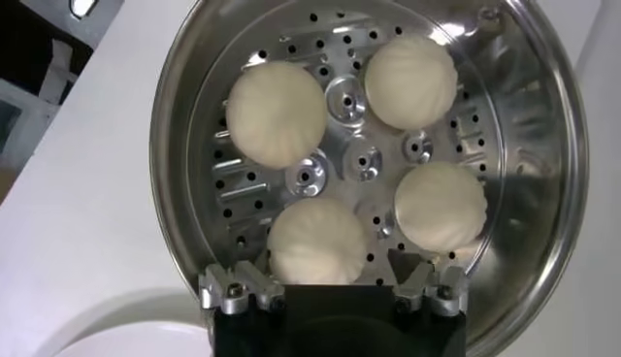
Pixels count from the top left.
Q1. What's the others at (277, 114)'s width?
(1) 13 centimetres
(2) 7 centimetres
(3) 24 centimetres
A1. (2) 7 centimetres

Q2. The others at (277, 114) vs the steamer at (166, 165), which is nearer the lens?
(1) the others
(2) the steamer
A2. (2) the steamer

